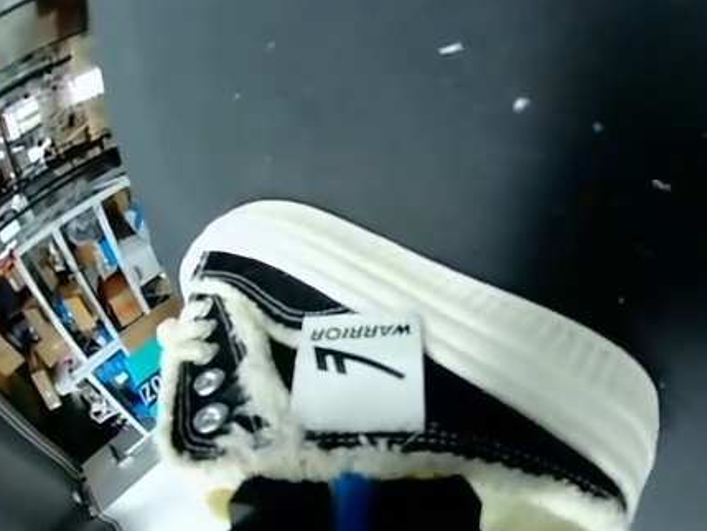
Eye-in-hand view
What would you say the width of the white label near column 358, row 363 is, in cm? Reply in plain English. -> Side to side, the width of the white label near column 358, row 363 is about 3.6cm.
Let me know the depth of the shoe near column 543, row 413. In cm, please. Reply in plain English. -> The shoe near column 543, row 413 appears at a camera distance of 8.0cm.
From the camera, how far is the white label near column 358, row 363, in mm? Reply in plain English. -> Measured from the camera, the white label near column 358, row 363 is 96mm away.
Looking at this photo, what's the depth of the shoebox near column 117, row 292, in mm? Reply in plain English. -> From where the picture was taken, the shoebox near column 117, row 292 is about 2369mm away.
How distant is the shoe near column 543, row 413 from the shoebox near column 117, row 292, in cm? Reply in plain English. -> The real-world distance between the shoebox near column 117, row 292 and the shoe near column 543, row 413 is approximately 301.6cm.
